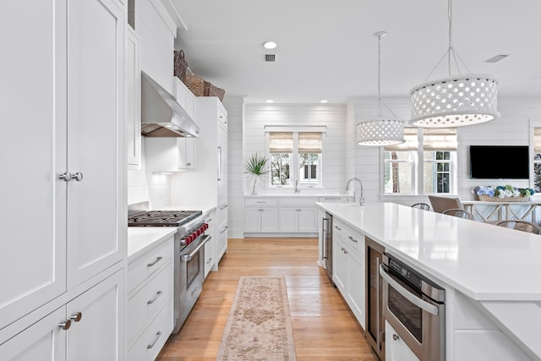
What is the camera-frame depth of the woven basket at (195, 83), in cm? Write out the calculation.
Edges: (195, 75), (195, 96)
Actual span across the line of sight ≈ 27.0 cm
Span in the image = 96 - 75 = 21 px
Focal length ≈ 300 px
Distance from the camera = focal length * actual span / span in the image = 300 * 27.0 / 21 = 385.7 cm
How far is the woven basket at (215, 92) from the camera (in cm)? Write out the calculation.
Edges: (203, 88), (225, 94)
Actual span across the line of sight ≈ 30.7 cm
Span in the image = sqrt((225 - 203)^2 + (94 - 88)^2) = 23 px
Distance from the camera = focal length * actual span / span in the image = 300 * 30.7 / 23 = 400.4 cm
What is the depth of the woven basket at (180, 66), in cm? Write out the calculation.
Edges: (181, 50), (181, 81)
Actual span across the line of sight ≈ 35.2 cm
Span in the image = 81 - 50 = 31 px
Distance from the camera = focal length * actual span / span in the image = 300 * 35.2 / 31 = 340.6 cm
